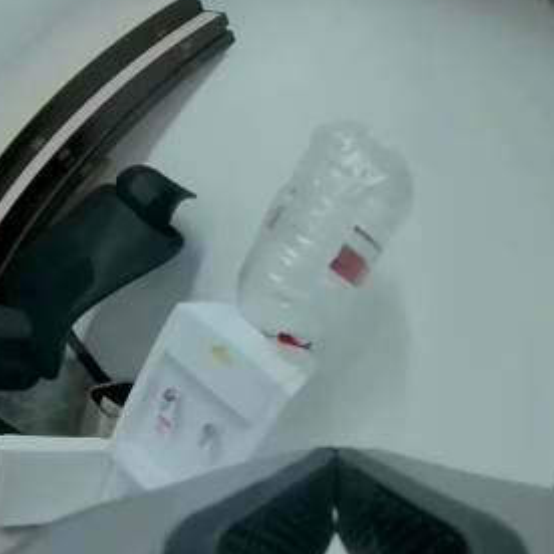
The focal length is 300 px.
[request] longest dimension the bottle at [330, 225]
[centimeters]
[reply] 43.6 cm.
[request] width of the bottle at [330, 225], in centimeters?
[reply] 25.0 cm.
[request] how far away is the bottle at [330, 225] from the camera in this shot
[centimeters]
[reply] 55.4 cm.
